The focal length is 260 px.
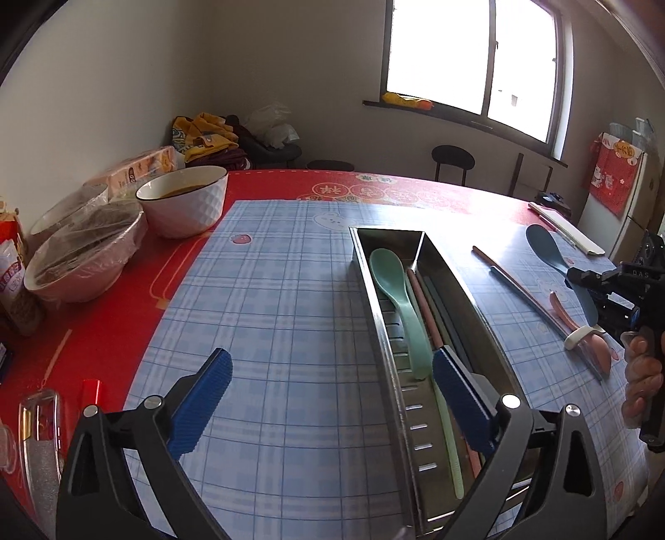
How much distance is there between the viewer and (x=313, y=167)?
1.12 m

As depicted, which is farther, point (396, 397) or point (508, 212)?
point (508, 212)

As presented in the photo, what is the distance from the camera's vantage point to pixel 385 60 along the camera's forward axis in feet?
3.05

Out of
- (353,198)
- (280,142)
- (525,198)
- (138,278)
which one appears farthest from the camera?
(525,198)

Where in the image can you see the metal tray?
(461,290)

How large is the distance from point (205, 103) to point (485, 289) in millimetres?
1319

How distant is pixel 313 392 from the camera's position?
170 millimetres

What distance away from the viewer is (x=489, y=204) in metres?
0.53

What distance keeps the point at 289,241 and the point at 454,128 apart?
130.6cm

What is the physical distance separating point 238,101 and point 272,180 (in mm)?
879

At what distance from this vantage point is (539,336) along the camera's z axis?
0.21 meters

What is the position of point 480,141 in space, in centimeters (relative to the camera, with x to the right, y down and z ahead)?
(86.2, -77.3, 113.6)

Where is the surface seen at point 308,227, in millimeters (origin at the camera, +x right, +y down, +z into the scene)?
(-31, -69, 357)

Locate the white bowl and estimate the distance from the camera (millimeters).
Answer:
(183,199), 272 millimeters

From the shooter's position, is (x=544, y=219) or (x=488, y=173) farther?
(x=488, y=173)

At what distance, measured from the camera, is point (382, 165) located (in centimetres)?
124.6

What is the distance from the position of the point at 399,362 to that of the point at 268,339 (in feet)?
0.36

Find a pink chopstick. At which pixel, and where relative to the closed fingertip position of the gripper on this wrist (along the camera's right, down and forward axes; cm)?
(487, 257), offset (22.6, -6.2, 18.9)

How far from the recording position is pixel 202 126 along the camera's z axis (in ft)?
2.42

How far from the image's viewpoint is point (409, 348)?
0.18m
